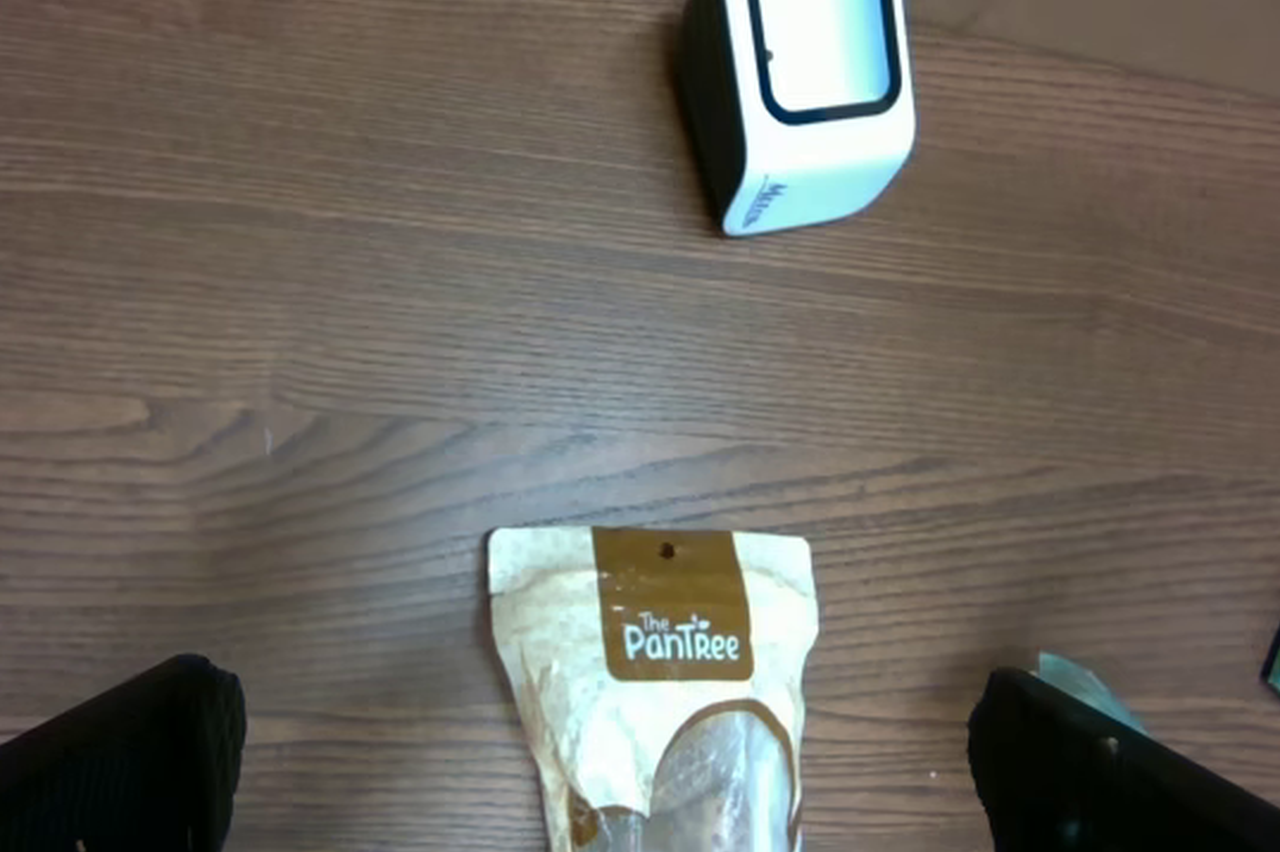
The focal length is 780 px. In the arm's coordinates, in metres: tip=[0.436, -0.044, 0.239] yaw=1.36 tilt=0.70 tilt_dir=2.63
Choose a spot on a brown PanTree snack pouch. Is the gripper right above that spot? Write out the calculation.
Brown PanTree snack pouch: pixel (653, 619)
Going straight down, the gripper lands at: (456, 622)
Error right in the picture ≈ 0.076 m
Error up in the picture ≈ 0.002 m
Picture right, in the arm's axes = (cos(yaw), sin(yaw)) = (cos(1.36), sin(1.36)) = (0.209, 0.978)
Picture up, in the arm's axes = (-sin(yaw), cos(yaw)) = (-0.978, 0.209)
Move = error right × picture right + error up × picture up = 0.076 × (0.209, 0.978) + 0.002 × (-0.978, 0.209) = (0.014, 0.075) m
Target = tip + move = (0.436, -0.044) + (0.014, 0.075) = (0.450, 0.031) m
Distance to move = √(0.014² + 0.075²) = 0.076 m
Lined up (within 0.02 m)? 0.076 ≥ 0.02, so no
